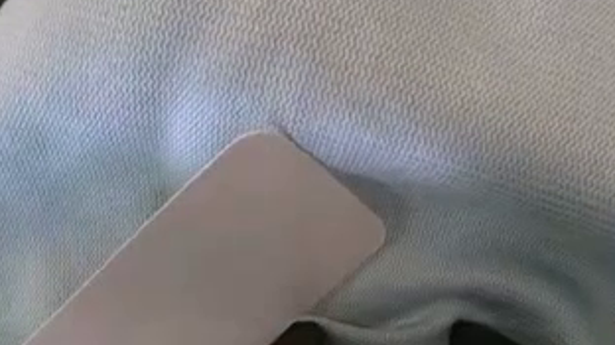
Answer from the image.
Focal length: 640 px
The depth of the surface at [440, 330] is 10.2 cm.
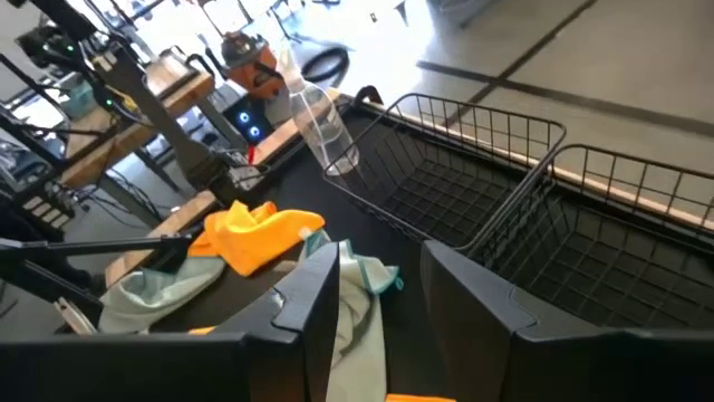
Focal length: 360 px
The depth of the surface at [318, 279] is 7.8 cm.
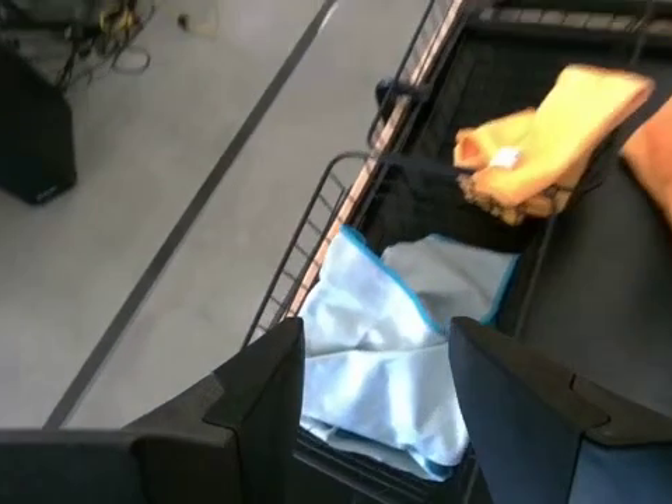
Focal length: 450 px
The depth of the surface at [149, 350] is 164.1 cm.
